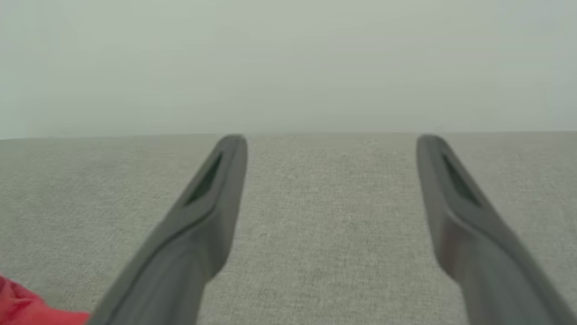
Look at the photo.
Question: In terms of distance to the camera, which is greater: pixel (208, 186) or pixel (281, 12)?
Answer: pixel (281, 12)

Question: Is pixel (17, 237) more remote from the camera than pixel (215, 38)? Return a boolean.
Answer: false

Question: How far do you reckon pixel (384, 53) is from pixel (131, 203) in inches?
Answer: 15.9

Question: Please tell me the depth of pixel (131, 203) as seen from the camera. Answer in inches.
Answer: 15.9

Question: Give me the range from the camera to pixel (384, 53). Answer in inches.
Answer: 24.3

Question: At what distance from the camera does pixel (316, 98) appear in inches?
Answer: 26.9

